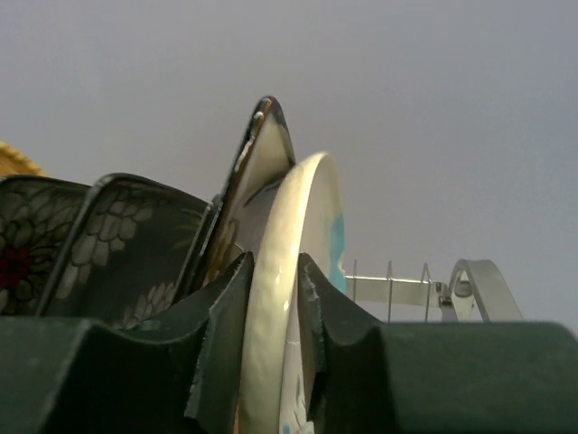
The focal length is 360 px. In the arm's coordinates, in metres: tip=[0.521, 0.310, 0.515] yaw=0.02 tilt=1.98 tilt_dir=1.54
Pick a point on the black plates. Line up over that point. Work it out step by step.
Black plates: pixel (117, 240)
Going straight down, the gripper lands at: (274, 261)
Offset right in the image ~ -0.086 m
Offset up in the image ~ 0.039 m
Image right, in the arm's axes = (cos(yaw), sin(yaw)) = (cos(0.02), sin(0.02)) = (1.000, 0.020)
Image up, in the arm's axes = (-sin(yaw), cos(yaw)) = (-0.020, 1.000)
Move = offset right * image right + offset up * image up = -0.086 * (1.000, 0.020) + 0.039 * (-0.020, 1.000) = (-0.087, 0.037) m
Target = tip + move = (0.521, 0.310) + (-0.087, 0.037) = (0.434, 0.347) m
Length of the move = sqrt((-0.087)**2 + 0.037**2) = 0.095 m
Already lined up (within 0.02 m)? 0.095 >= 0.02, so no
